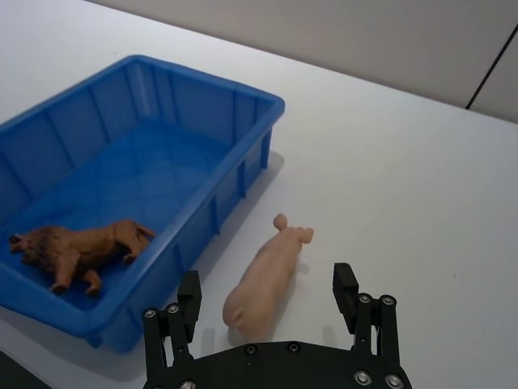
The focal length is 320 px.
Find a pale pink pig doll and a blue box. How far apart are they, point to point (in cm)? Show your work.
Pale pink pig doll: pixel (263, 279), depth ≈ 19.2 cm
Blue box: pixel (202, 74), depth ≈ 31.4 cm
Offset across the image ≈ 17.9 cm
Depth offset = 31.4 − 19.2 = 12.2 cm
Distance = √(offset across the image² + depth offset²) = √(17.9² + 12.2²) = 21.7 cm
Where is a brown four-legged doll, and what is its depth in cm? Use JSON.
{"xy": [76, 248], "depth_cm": 21.4}
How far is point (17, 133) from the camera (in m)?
0.25
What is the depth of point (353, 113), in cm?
41.4
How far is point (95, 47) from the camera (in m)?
0.50
